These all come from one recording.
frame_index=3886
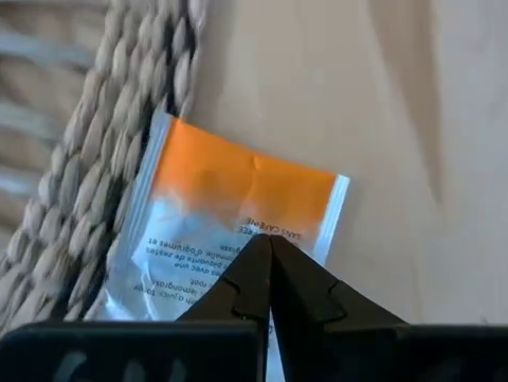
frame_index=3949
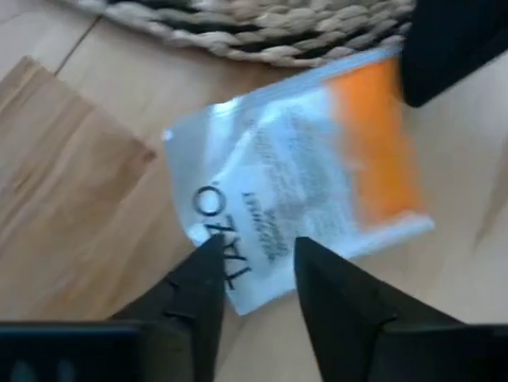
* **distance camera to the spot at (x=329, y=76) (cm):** 12.3
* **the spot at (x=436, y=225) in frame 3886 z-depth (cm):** 13.2
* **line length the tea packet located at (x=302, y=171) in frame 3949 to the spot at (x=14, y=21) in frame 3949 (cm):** 9.5
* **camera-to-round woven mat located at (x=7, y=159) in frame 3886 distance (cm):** 9.4
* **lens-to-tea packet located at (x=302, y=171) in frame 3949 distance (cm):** 11.9
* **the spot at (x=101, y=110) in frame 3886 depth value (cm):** 9.8
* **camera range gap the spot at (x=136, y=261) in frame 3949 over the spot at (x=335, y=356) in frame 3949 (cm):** 3.0
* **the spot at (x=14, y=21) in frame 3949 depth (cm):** 9.0
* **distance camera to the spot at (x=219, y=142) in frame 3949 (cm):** 10.9
